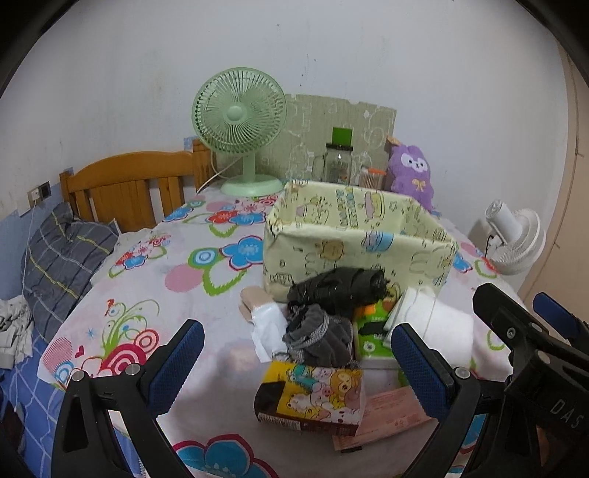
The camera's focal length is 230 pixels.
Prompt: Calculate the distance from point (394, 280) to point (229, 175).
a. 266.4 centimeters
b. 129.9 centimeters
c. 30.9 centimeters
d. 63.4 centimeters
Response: d

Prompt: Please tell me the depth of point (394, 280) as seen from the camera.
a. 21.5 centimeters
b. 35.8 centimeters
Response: a

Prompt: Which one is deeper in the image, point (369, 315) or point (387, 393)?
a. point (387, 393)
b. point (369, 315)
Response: b

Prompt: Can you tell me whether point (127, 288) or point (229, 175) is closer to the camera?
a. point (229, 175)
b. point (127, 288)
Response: b

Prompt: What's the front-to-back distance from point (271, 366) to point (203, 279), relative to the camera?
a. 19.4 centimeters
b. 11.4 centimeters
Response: b

